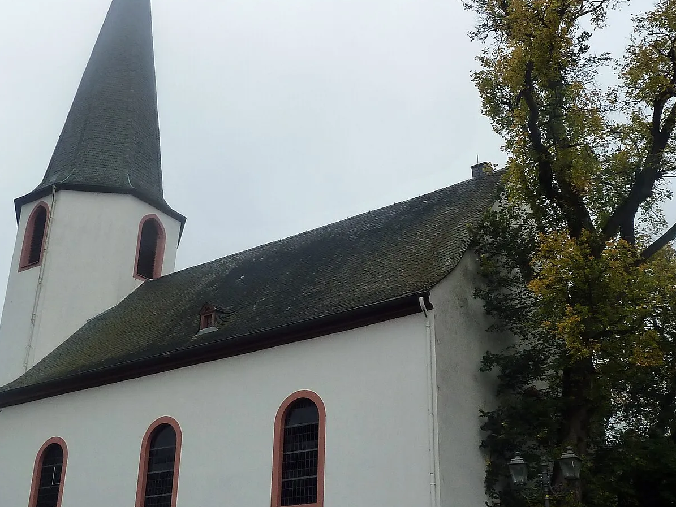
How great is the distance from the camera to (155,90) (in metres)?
31.3

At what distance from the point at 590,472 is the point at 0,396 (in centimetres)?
1535

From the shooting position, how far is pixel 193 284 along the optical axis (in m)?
24.6

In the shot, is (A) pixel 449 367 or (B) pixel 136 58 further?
(B) pixel 136 58

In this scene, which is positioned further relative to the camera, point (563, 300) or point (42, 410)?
point (42, 410)

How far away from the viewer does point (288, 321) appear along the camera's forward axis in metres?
17.8

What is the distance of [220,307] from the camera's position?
70.7ft

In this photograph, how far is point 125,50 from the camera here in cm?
3139

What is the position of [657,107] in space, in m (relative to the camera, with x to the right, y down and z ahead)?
(5.93, -2.70, 16.82)

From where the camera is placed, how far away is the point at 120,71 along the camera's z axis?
30749 millimetres

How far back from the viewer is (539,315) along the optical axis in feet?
52.8

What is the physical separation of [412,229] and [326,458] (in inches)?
242

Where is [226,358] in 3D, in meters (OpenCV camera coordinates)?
(-2.36, 2.23, 18.66)

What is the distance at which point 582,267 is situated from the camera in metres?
14.7

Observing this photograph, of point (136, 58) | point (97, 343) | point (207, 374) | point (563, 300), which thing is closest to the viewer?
point (563, 300)

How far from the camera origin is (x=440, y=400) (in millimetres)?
15375

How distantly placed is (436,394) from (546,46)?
6.62 meters

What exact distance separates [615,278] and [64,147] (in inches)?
808

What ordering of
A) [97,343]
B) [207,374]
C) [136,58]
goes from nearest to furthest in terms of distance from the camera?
[207,374] < [97,343] < [136,58]

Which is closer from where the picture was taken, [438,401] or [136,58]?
[438,401]

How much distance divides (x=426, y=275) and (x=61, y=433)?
34.4 feet

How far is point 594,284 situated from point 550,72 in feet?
13.9

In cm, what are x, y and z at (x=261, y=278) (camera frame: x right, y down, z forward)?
(-191, 64, 2205)
